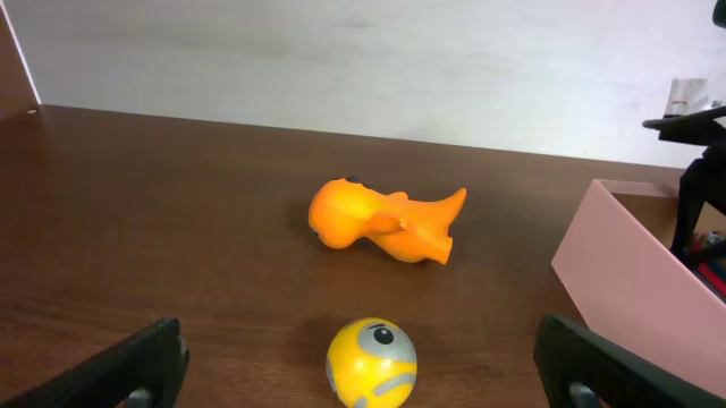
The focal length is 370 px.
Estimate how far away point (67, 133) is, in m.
0.53
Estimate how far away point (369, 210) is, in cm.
33.4
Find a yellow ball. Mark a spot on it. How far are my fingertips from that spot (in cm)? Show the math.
Where the fingertips would meet: pixel (361, 335), depth ≈ 9.5 cm
Yellow ball: pixel (371, 353), depth ≈ 22.0 cm
Forward = object depth − fingertip depth = 22.0 − 9.5 = 12.5 cm
Right of the fingertips ≈ 0.5 cm
Down from the fingertips ≈ 5.5 cm
Straight-line distance = √(forward² + right² + down²) = √(12.5² + 0.5² + 5.5²) = 13.7 cm
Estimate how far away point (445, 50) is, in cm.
54.5
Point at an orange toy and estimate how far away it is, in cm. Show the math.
Position in the image: (404, 224)
Opposite edges: (310, 212), (449, 226)
Size in the image = √((449 − 310)² + (226 − 212)²) = 140 px
True size ≈ 12.8 cm
Depth = focal length × true size ÷ size in the image = 370 × 12.8 ÷ 140 = 33.8 cm
